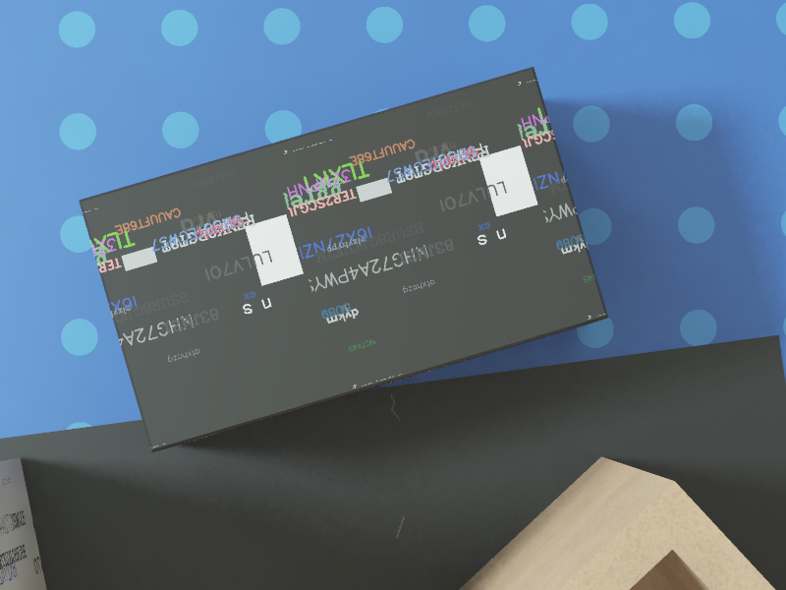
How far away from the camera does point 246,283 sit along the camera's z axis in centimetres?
58.7

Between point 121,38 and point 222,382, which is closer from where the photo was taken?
point 222,382

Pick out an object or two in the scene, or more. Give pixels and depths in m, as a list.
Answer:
- box (343, 260): 0.587 m

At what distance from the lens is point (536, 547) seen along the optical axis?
58.3cm

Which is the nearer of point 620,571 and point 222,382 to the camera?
point 620,571

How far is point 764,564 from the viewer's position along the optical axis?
2.132ft

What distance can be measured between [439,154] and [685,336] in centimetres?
11.3

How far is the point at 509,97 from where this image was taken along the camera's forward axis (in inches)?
23.19

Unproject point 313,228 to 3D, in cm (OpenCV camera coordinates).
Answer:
(-2.2, -1.8, 58.8)

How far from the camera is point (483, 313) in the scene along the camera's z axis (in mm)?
587

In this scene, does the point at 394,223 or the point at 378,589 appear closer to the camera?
the point at 394,223

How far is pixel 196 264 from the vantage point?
1.926 feet

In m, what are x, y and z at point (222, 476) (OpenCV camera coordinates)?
(-0.052, 0.056, 0.651)

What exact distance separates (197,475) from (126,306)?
0.276 feet

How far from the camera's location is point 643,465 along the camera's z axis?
65.1 cm

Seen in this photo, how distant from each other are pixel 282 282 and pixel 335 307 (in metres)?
0.016

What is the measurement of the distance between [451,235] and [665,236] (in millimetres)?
96

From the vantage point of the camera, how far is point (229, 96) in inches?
25.86
